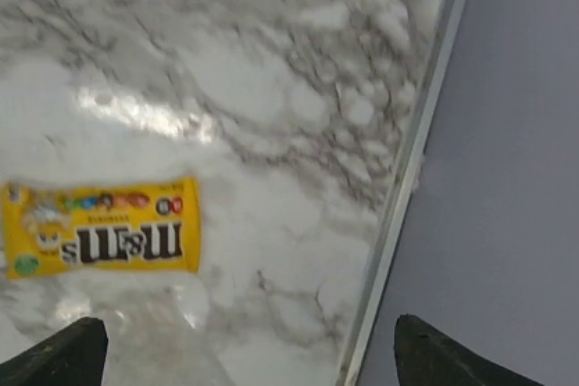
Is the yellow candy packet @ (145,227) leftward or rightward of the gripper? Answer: Left
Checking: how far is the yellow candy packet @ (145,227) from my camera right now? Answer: 35.9 centimetres
